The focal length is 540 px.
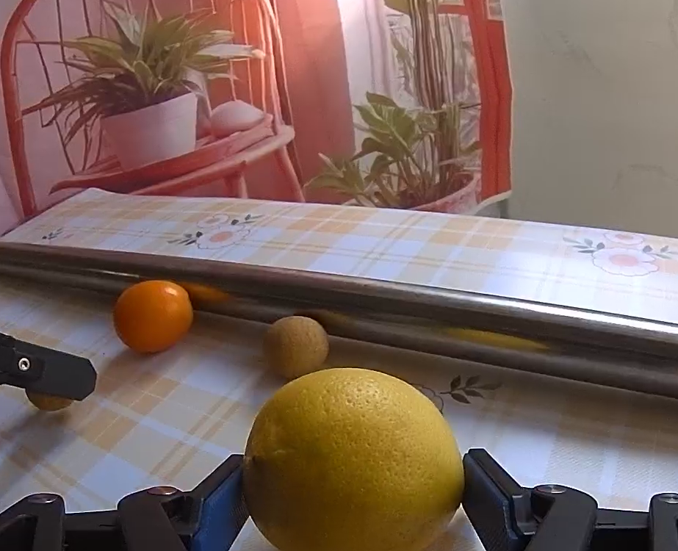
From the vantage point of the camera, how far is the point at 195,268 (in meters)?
0.28

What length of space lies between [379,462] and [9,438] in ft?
0.67

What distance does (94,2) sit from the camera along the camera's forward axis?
0.61 m

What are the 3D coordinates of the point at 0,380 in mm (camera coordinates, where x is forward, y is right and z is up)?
(167, -121, -34)

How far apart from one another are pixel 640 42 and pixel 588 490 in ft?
3.74

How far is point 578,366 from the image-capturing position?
18.5 centimetres

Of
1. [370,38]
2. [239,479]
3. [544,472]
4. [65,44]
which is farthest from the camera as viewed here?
[370,38]

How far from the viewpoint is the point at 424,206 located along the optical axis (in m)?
1.01

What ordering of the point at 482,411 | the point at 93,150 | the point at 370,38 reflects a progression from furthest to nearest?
1. the point at 370,38
2. the point at 93,150
3. the point at 482,411

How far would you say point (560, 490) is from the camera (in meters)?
0.09

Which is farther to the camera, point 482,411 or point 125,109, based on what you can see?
point 125,109

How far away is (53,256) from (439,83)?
0.78 metres

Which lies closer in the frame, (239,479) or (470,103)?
(239,479)

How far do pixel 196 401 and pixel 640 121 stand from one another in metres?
1.16

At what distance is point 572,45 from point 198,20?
78.5 centimetres

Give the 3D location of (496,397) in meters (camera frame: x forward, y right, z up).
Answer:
(0.197, 0.059, -0.045)

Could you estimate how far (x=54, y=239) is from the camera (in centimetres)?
46.1

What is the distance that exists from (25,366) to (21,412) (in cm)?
8.1

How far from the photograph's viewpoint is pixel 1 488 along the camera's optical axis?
0.19m

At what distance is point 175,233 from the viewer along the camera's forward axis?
0.41 metres

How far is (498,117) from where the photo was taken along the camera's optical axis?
1039 millimetres

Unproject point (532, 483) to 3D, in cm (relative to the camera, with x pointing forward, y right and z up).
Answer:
(15.8, 6.2, -6.5)
